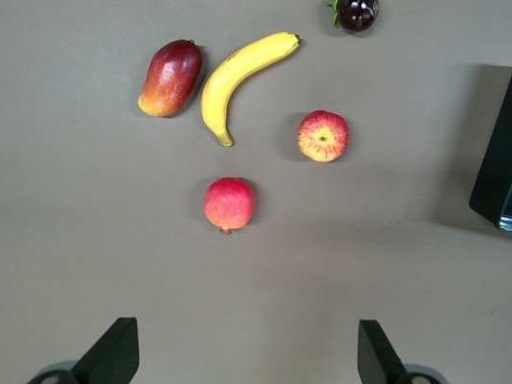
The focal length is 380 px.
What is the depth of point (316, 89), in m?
0.570
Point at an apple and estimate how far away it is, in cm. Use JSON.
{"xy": [322, 136], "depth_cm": 52.2}
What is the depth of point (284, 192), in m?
0.604
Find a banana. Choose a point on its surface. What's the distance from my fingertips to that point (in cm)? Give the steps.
Where the fingertips would meet: at (248, 339), depth ≈ 16.4 cm
Banana: at (234, 77), depth ≈ 53.6 cm
Forward = object depth − fingertip depth = 53.6 − 16.4 = 37.2 cm
Right of the fingertips ≈ -4.3 cm
Down from the fingertips ≈ -23.4 cm
Total distance = √(forward² + right² + down²) = √(37.2² + (-4.3)² + (-23.4)²) = 44.2 cm
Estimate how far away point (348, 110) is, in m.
0.575
